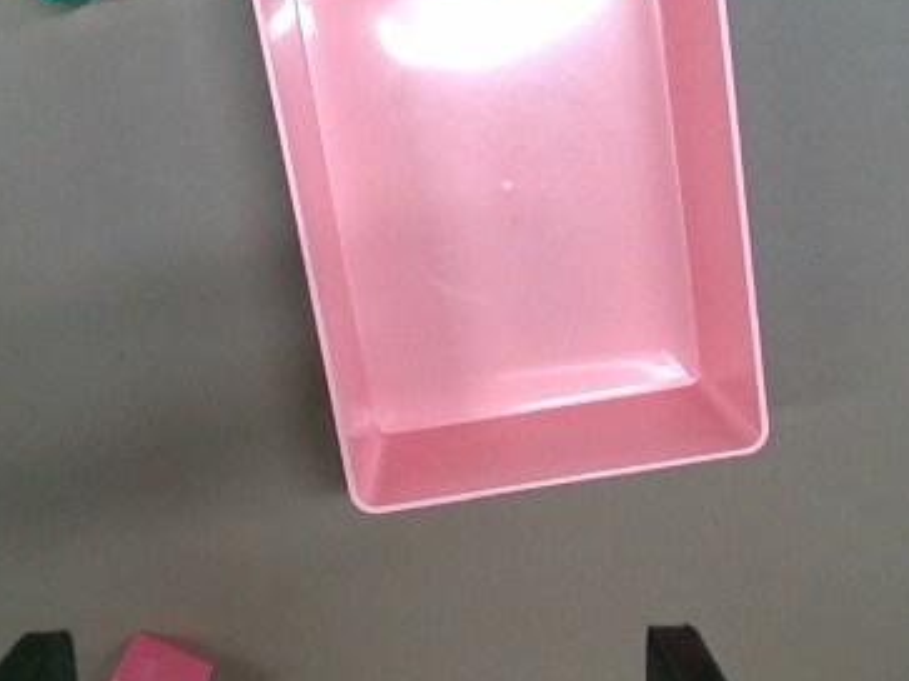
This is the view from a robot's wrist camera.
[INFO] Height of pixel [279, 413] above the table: 0 millimeters
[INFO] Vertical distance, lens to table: 614 millimeters
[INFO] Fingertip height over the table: 467 millimeters
